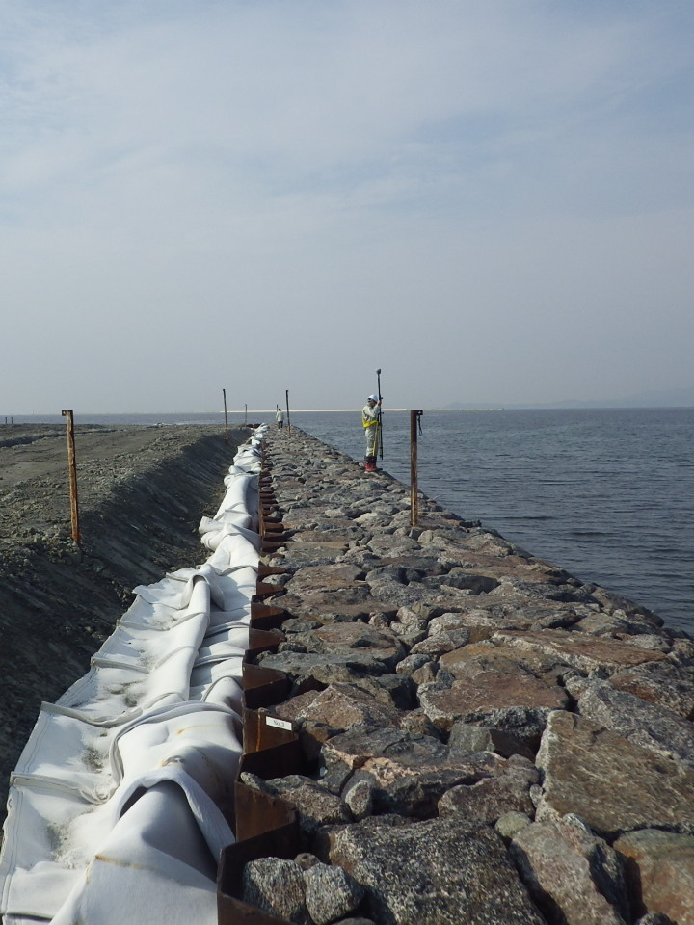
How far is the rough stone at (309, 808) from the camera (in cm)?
282.2
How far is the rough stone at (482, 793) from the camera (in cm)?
272.3
